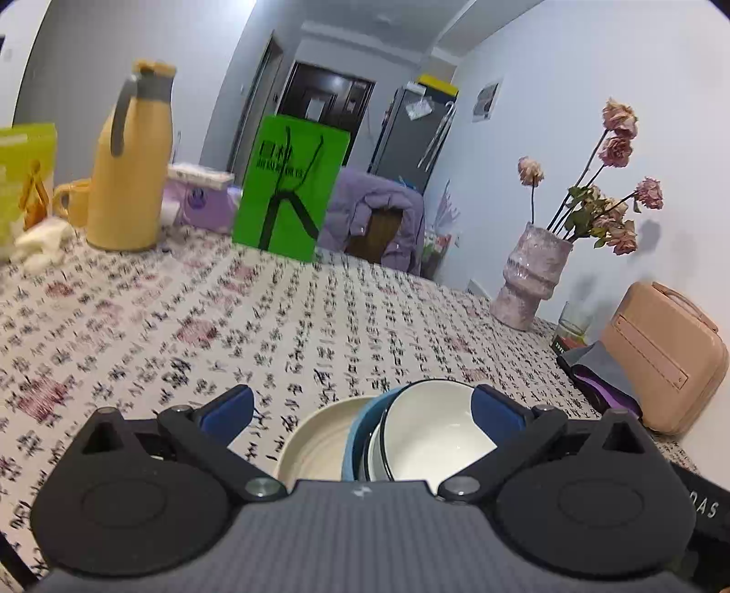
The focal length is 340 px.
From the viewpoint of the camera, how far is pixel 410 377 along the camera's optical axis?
0.441 metres

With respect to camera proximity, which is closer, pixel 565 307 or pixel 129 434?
pixel 129 434

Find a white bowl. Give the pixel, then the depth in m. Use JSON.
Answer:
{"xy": [434, 434], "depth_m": 0.227}

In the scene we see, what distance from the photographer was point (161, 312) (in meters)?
0.375

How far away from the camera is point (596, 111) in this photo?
3.224 ft

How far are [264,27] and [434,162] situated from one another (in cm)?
222.2

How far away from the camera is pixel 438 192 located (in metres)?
2.766

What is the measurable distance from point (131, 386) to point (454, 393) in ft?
0.923

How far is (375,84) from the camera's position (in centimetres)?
419.2

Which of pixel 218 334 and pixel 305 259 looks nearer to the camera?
pixel 218 334

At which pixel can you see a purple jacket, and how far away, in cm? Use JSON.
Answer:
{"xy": [385, 198], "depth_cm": 134.6}

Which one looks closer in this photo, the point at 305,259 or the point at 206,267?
the point at 206,267

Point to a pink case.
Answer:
(662,356)

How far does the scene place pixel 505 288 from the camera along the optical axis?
0.784 m

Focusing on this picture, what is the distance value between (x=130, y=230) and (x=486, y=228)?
68.68 inches

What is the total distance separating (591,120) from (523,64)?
1024mm

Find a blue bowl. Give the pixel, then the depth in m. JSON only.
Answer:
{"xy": [361, 438], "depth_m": 0.189}

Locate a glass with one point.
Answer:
(575, 319)

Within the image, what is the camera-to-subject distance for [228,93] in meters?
2.457

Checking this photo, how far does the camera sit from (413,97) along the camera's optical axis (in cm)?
280.5

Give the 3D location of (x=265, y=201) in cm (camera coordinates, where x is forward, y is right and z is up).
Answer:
(64.6, -19.7, 20.6)

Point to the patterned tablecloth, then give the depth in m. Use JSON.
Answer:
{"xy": [320, 319], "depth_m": 0.502}

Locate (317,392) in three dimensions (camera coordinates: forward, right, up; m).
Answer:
(0.356, -0.049, -0.094)
